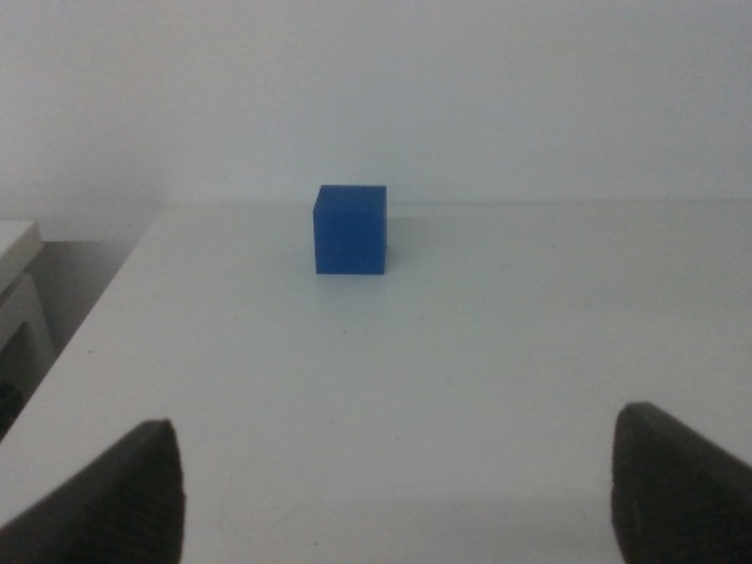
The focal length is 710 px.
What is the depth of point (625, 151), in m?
0.628
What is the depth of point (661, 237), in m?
0.583
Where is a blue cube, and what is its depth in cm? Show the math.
Pixel: (351, 206)
Edges: (350, 187), (350, 273)
Span in pixels = 273 - 187 = 86 px
Actual span: about 6.6 cm
Distance from the camera = focal length * actual span / span in pixels = 710 * 6.6 / 86 = 54.5 cm
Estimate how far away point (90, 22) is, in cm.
57.7
